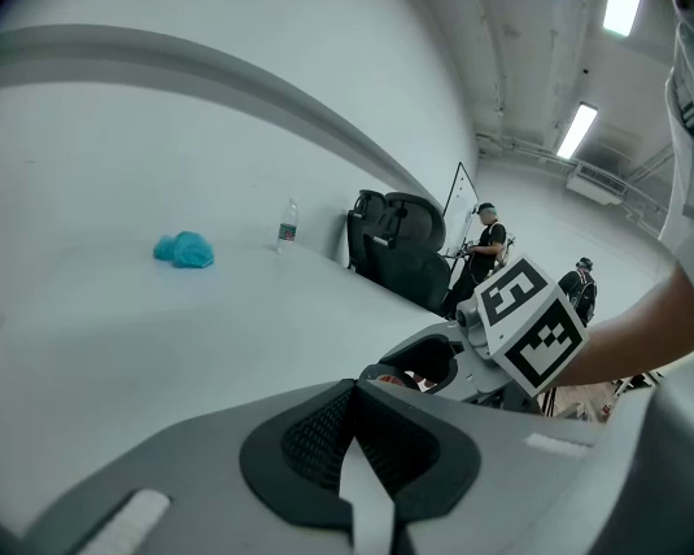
Along the optical axis, the surface at (382, 197) is offset behind the surface at (235, 222) by 22 cm.
Along the optical axis, the surface at (293, 130) is offset behind the surface at (193, 195) by 20 cm.
Along the optical axis, the surface at (227, 131) is offset behind the surface at (326, 310) by 21 cm.
The surface at (280, 326) appears at a camera distance of 35 cm.
The distance of the surface at (235, 222) from the surface at (293, 130) is about 56 cm.
The Euclidean distance from the surface at (382, 197) to the surface at (193, 195) measures 94 cm.
